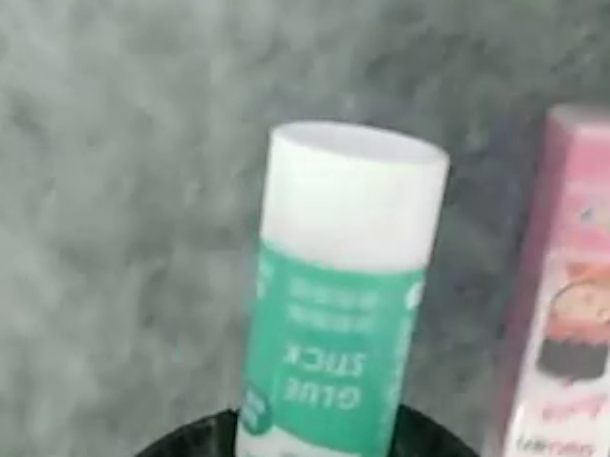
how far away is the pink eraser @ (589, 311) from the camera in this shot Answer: 12.0 cm.
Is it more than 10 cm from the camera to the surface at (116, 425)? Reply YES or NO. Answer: YES.
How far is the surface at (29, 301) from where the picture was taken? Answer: 14.6 cm.
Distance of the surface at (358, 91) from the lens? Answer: 13.1 cm.
